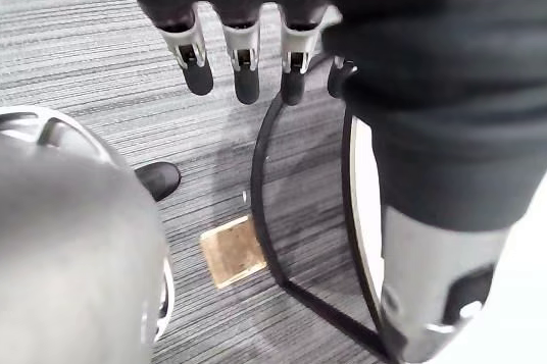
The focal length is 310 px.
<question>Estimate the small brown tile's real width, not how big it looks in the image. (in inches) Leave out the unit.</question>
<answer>3.8</answer>
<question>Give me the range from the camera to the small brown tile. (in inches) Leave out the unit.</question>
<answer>22.4</answer>
